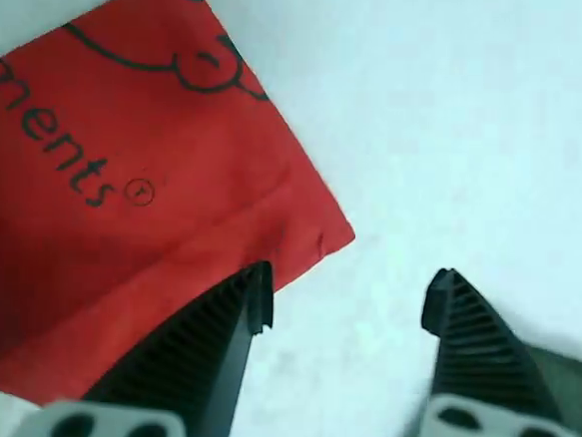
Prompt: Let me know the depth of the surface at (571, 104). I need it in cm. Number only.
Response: 24.0

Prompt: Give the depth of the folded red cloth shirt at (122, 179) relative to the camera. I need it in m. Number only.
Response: 0.211

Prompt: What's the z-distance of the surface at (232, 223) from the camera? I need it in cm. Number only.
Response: 22.3

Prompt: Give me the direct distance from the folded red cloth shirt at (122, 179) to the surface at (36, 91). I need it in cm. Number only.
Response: 5.1

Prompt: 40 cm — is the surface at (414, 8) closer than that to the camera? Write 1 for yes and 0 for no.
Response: 1

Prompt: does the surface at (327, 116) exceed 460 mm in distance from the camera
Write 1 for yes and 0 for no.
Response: 0

